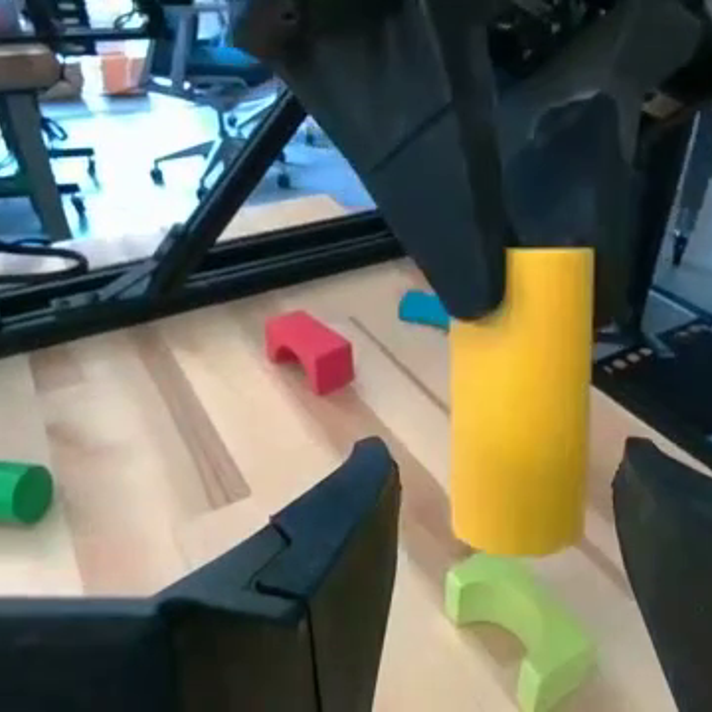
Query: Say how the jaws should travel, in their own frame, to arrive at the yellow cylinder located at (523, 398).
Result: 5 millimeters to the right, 7 millimeters up and 18 millimeters forward to get there.
